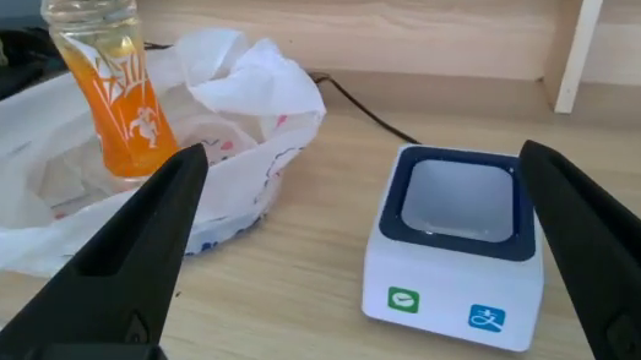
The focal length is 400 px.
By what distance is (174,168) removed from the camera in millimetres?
109

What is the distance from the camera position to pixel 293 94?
0.369 metres

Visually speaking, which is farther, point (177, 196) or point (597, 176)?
point (597, 176)

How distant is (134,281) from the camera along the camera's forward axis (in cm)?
7.9

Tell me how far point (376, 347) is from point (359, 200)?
5.74 inches

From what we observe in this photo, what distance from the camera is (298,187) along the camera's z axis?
0.388 meters

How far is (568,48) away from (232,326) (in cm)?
46.2

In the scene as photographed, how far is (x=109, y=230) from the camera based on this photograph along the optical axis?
87mm

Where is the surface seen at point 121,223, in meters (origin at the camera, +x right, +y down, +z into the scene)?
(-0.043, 0.009, 0.090)

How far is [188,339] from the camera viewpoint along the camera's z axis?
264 millimetres

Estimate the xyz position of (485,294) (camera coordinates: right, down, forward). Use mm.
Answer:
(91, 62, 216)

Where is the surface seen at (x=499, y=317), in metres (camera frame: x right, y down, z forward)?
(0.099, 0.076, 0.219)

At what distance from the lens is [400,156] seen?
0.291 m

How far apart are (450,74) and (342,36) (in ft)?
0.576

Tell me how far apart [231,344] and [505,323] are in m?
0.165

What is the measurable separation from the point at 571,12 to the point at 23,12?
28.92 inches

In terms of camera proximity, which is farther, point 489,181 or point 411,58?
point 411,58

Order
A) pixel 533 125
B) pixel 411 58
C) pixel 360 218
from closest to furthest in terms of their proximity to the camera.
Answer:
pixel 360 218, pixel 533 125, pixel 411 58

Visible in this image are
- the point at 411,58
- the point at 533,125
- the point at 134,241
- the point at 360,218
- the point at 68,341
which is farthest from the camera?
the point at 411,58

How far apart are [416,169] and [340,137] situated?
0.195m

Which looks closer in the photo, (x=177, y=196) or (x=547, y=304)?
(x=177, y=196)

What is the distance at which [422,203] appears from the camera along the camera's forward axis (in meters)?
0.257

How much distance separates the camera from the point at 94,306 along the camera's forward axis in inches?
2.80
